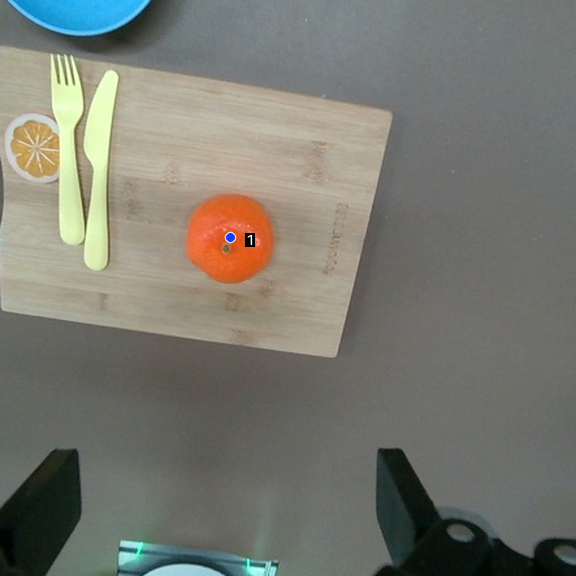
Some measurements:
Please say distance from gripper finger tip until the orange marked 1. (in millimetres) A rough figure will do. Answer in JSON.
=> {"answer_mm": 253}
